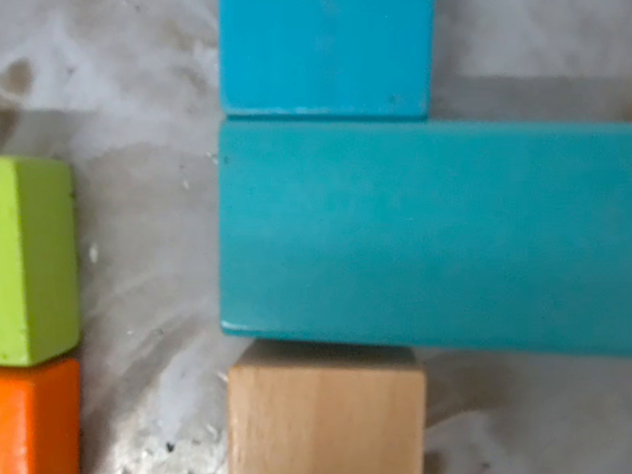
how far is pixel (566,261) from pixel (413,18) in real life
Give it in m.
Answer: Approximately 0.036 m
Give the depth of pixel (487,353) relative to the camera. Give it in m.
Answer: Approximately 0.088 m
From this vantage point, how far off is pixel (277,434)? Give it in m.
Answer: Approximately 0.077 m
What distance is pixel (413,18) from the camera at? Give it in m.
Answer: Approximately 0.074 m
